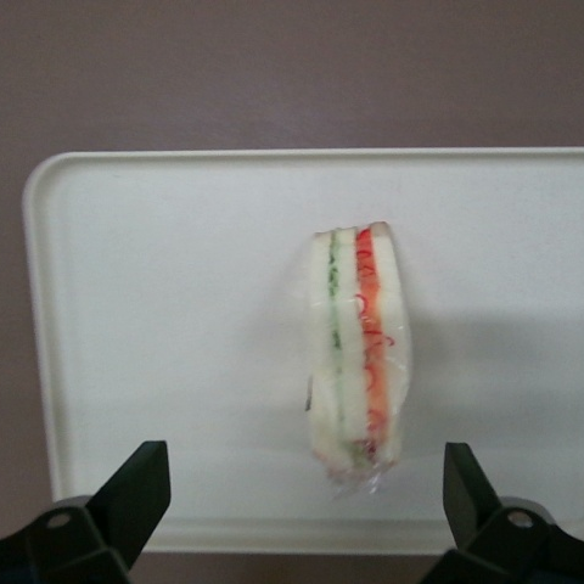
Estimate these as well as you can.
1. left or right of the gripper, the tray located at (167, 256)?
left
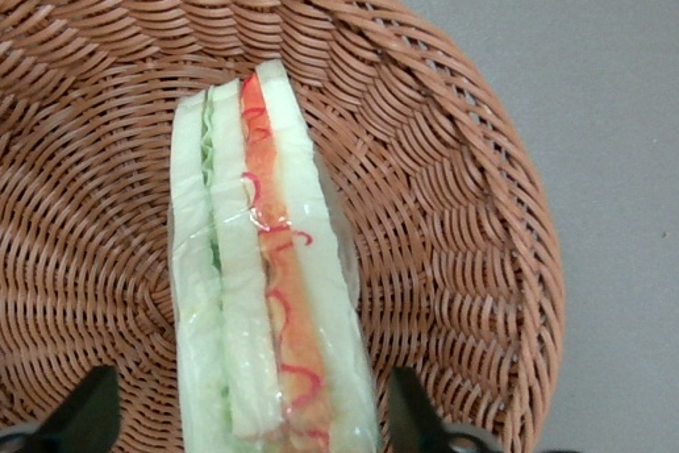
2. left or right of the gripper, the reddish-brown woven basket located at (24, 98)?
left
